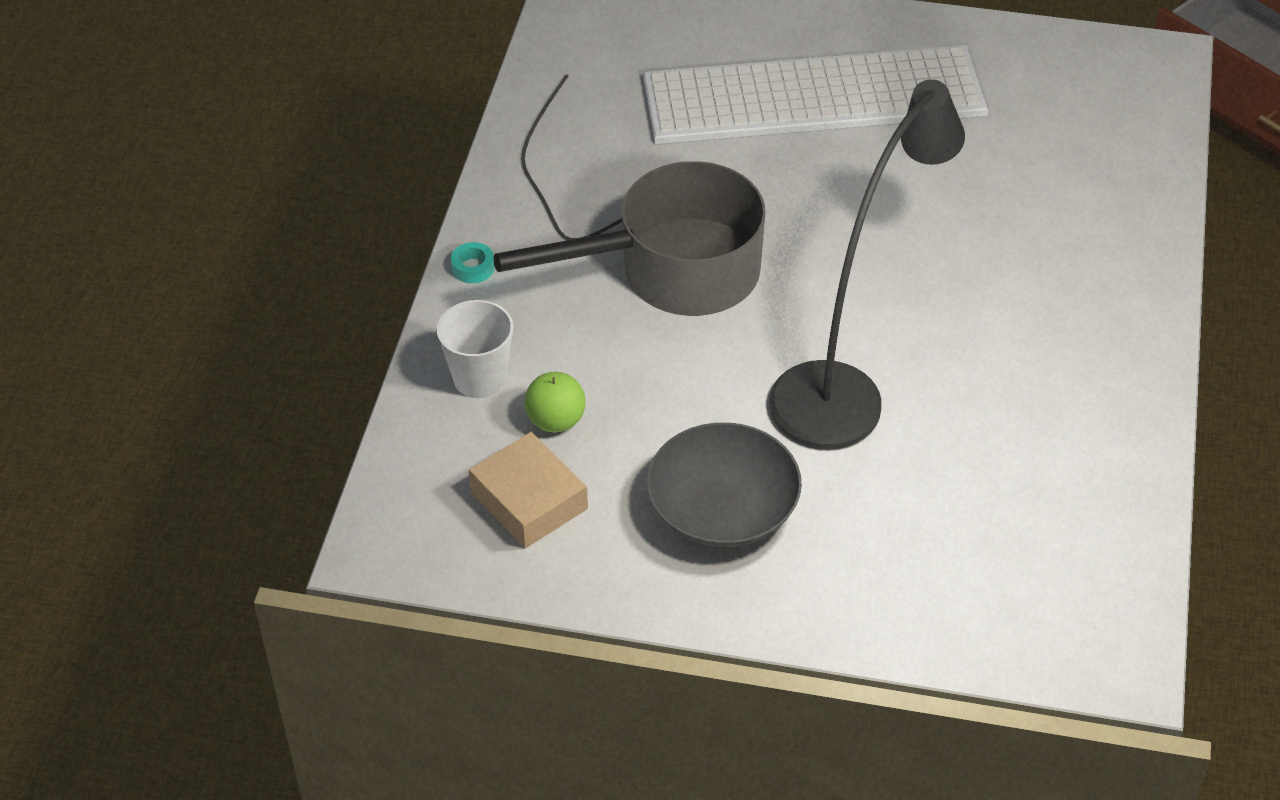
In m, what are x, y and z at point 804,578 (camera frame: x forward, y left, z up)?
(2.315, -0.176, -0.191)

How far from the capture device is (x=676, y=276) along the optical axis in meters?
2.52

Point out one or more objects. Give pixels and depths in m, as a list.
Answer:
- box [528, 489]: 2.347 m

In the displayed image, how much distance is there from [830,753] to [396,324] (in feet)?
6.02

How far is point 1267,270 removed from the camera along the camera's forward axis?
12.769 feet

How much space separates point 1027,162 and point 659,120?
472mm

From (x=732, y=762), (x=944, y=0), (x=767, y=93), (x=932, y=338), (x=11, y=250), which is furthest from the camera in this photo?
(x=944, y=0)

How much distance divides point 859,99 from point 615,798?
1.00m

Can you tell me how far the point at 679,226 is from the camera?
266.4cm

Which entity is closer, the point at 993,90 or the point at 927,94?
the point at 927,94

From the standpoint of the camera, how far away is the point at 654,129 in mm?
2768

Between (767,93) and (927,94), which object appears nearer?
(927,94)

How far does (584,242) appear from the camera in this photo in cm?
250.4

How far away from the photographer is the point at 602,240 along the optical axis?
251.3 centimetres

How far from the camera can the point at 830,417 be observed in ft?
8.01

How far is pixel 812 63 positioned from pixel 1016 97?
0.27 metres

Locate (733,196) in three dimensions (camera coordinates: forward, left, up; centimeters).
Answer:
(262.3, -11.4, 24.7)

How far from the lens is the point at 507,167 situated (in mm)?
2743
